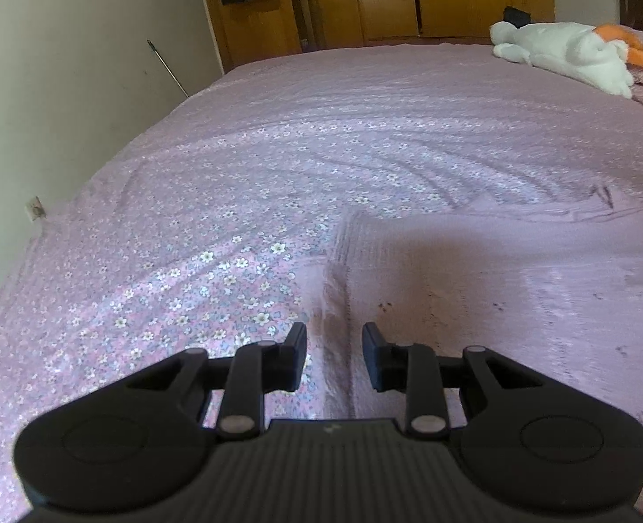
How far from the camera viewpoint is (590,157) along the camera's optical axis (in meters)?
0.319

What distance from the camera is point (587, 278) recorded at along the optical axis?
19.8cm

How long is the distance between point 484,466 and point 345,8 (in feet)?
9.096

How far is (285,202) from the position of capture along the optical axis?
33.3 centimetres

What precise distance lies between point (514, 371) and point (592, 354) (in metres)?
0.151

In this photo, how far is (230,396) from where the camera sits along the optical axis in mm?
72

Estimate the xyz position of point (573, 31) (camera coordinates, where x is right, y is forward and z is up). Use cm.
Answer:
(71.8, 54.4, 65.2)

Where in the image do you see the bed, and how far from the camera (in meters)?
(283,154), 0.419 meters

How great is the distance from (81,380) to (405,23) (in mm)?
2652

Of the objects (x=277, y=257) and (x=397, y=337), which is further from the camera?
(x=277, y=257)

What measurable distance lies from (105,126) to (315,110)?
165.2 cm

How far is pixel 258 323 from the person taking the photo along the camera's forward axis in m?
0.228

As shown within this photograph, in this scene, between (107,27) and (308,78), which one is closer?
(308,78)

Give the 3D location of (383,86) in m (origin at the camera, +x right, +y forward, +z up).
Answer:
(0.125, 0.594, 0.356)

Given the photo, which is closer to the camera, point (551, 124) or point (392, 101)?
point (551, 124)

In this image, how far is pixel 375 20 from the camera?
1955 millimetres

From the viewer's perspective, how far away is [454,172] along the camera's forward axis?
33.1 centimetres

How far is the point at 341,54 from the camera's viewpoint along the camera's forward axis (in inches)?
38.62
